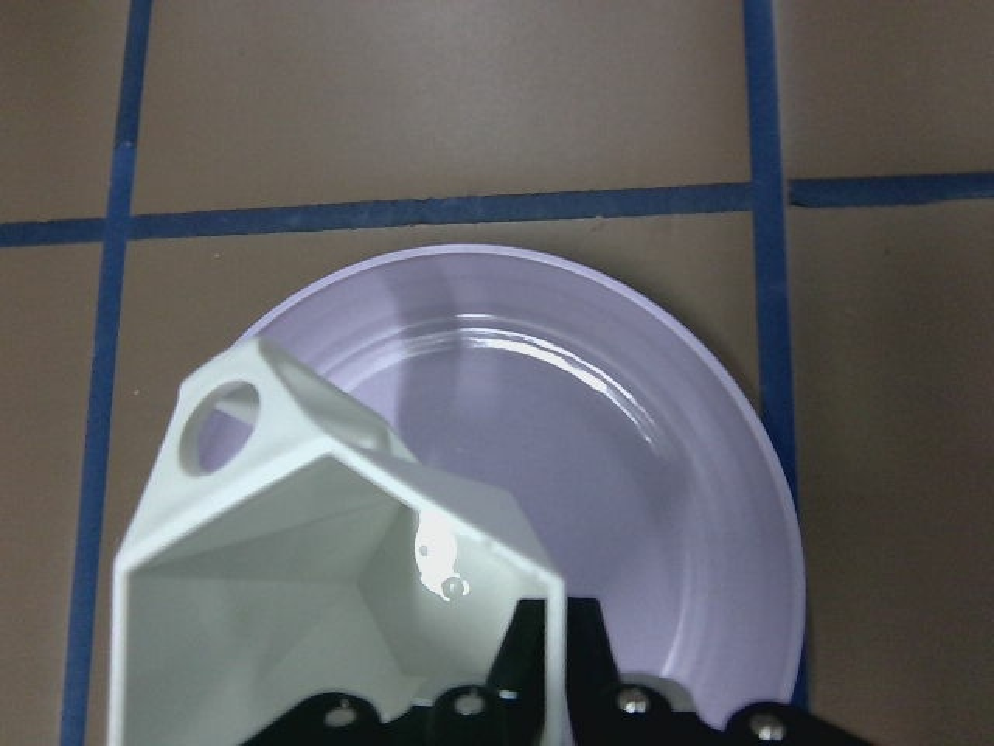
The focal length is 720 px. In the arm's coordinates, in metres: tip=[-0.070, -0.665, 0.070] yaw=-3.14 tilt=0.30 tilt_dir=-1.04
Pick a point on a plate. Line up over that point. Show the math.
Plate: at (525, 373)
Going straight down, the gripper lands at: (573, 591)
Gap right in the image ≈ -0.014 m
Gap up in the image ≈ 0.069 m
Image right, in the arm's axes = (cos(yaw), sin(yaw)) = (cos(-3.14), sin(-3.14)) = (-1.000, -0.002)
Image up, in the arm's axes = (-sin(yaw), cos(yaw)) = (0.002, -1.000)
Move = gap right · image right + gap up · image up = -0.014 · (-1.000, -0.002) + 0.069 · (0.002, -1.000) = (0.014, -0.069) m
Goal = tip + move = (-0.070, -0.665) + (0.014, -0.069) = (-0.056, -0.734) m
Distance to move = √(0.014² + (-0.069)²) = 0.070 m
Lined up to begin with (within 0.02 m)? 0.070 ≥ 0.02, so no
